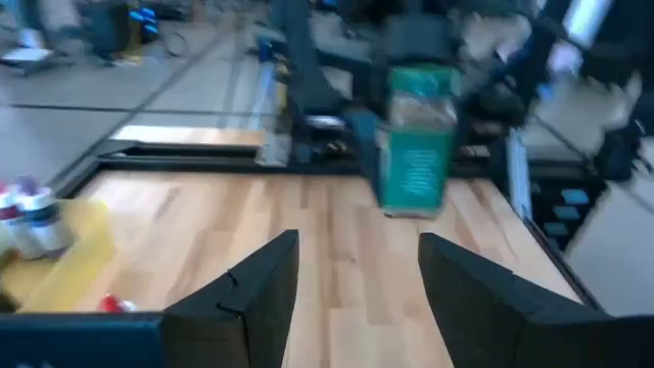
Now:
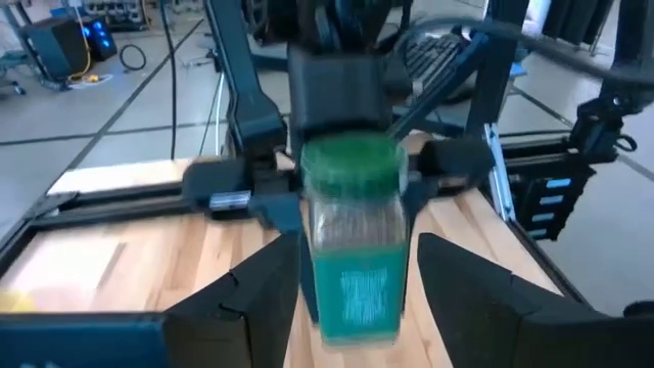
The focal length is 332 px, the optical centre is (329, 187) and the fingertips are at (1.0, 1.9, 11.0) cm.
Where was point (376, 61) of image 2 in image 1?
[449, 25]
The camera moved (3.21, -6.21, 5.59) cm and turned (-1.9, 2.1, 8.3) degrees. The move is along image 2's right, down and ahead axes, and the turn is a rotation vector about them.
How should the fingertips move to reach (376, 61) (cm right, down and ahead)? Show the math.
Same point in image 1: (449, 25)
Lens distortion: small
Corrected for the turn = (449, 25) rotated by (1.9, -2.1, -8.3) degrees = (412, -2)
Parallax in y = -2 - 61 = -63 px
Pixels from centre = -2 - 187 = -189 px
Depth = (focal length * move down - pixels from centre * move ahead) / parallax = (332 * (-6.21) - (-189) * 5.59) / (-63) = (-2061.72 - (-1056.51)) / (-63) = -1005.21 / (-63) = 16.0 cm
Right of the camera = (x - centre x) * depth / focal length = (376 - 329) * 16.0 / 332 = 2.3 cm
Down from the camera = (y - centre y) * depth / focal length = (61 - 187) * 16.0 / 332 = -6.1 cm
From the fingertips = (right, down, depth) - fingertips = (2.3, -6.1, 16.0) - (1.0, 1.9, 11.0) = (1.3, -8.0, 5.0) cm
Is that point where the fingertips would close? no
